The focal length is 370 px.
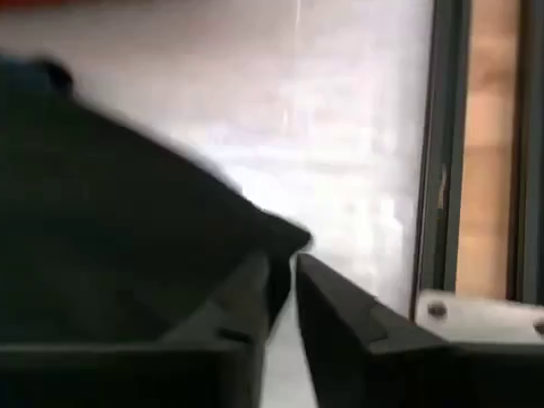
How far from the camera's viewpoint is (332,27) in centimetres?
30.4

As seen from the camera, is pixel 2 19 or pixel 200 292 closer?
pixel 200 292

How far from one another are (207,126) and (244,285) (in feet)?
0.778

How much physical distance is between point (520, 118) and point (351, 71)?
0.119 m

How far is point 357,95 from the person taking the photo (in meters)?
0.290

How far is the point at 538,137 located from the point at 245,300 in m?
0.246

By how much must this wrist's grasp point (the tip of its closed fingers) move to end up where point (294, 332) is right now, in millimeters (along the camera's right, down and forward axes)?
(12, 68, 140)

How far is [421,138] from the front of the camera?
0.277 meters

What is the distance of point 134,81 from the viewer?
0.312 m

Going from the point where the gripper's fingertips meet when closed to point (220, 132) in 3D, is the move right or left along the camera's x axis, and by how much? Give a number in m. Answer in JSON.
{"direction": "left", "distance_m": 0.044}

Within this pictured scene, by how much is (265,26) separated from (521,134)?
0.675 feet

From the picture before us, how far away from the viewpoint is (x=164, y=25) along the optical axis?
1.044 ft

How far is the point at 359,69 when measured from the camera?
294 mm

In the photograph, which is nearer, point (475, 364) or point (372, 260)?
point (475, 364)

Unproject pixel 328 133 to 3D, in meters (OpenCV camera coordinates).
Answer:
(0.042, -0.054, 0.287)

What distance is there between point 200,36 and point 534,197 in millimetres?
274

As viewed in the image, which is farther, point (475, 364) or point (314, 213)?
point (314, 213)

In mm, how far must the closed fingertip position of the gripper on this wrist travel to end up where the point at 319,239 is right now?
164

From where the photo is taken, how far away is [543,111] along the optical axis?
244 mm

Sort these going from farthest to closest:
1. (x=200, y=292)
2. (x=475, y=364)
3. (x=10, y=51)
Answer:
1. (x=10, y=51)
2. (x=200, y=292)
3. (x=475, y=364)

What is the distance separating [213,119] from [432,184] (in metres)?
0.170

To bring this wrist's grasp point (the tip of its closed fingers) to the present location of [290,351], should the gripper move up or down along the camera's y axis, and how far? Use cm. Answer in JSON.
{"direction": "down", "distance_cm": 8.0}

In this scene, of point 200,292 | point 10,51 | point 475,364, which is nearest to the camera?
point 475,364

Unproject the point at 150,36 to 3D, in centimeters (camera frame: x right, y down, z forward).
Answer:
(-10.9, -14.9, 31.8)

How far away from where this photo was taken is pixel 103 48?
0.321 m

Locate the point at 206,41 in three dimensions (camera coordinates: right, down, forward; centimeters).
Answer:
(-5.7, -14.0, 31.3)

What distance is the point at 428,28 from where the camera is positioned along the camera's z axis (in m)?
0.290
